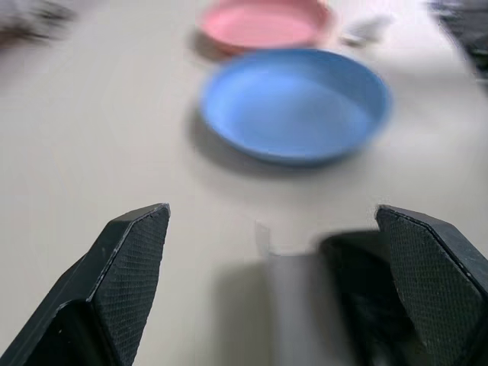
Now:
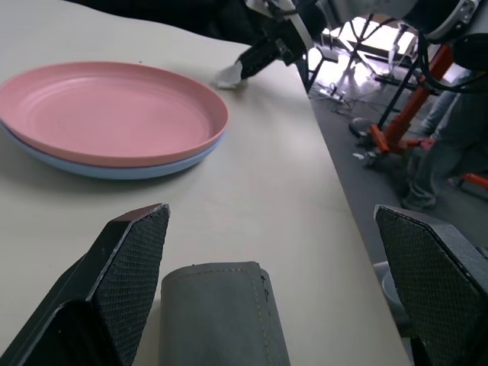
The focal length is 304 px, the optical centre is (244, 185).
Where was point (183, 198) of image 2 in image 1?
[373, 163]
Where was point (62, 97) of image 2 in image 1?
[238, 83]
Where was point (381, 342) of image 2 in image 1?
out of view
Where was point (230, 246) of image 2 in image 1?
[430, 204]
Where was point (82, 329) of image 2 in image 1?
on the gripper
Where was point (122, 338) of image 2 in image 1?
on the gripper
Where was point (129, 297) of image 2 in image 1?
on the gripper
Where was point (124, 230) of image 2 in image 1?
on the gripper
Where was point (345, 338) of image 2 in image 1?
out of view
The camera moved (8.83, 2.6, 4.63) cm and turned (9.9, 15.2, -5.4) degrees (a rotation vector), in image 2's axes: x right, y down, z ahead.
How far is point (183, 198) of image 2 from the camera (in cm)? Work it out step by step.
In image 1: (373, 163)
Lens distortion: small
Corrected for the turn = (373, 163) rotated by (-9.9, -15.2, 5.4) degrees = (285, 223)
Parallax in x = 285 − 183 = 102 px
Pixels from centre = 285 − 244 = 41 px
Depth = (focal length × move right − pixels from centre × move ahead) ÷ parallax = (304 × 8.83 − 41 × 4.63) ÷ 102 = (2684.32 − 189.83) ÷ 102 = 2494.49 ÷ 102 = 24.5 cm
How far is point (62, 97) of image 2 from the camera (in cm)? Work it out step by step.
In image 1: (238, 83)
Lens distortion: small
Corrected for the turn = (238, 83) rotated by (-9.9, -15.2, 5.4) degrees = (164, 132)
Parallax in x = 164 − 62 = 102 px
Pixels from centre = 164 − 244 = -80 px
Depth = (focal length × move right − pixels from centre × move ahead) ÷ parallax = (304 × 8.83 − (-80) × 4.63) ÷ 102 = (2684.32 − (-370.4)) ÷ 102 = 3054.72 ÷ 102 = 29.9 cm
